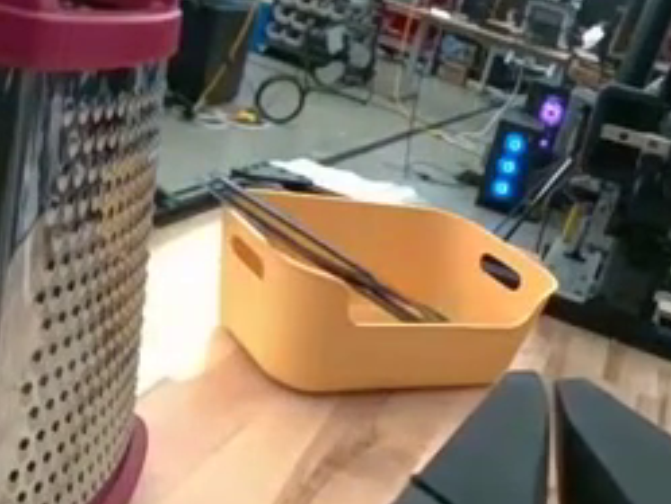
Quick one: depth of the spot at column 12, row 141? Roughly is fine. About 10 inches.
Let me know whether the spot at column 184, row 491 is farther from the camera than 11 inches. Return a boolean. True
distance from camera to the spot at column 125, row 413? Roughly is fine. About 14 inches.
What's the depth to the spot at column 203, row 367? Roughly is fine. About 20 inches.
i need the depth for the spot at column 219, row 354
Roughly is fine. About 20 inches.
How far off is the spot at column 154, row 443 from whoever took this picture? Roughly is fine. About 17 inches.
What depth does the camera see the spot at column 343, row 71 at? Roughly is fine. About 168 inches.
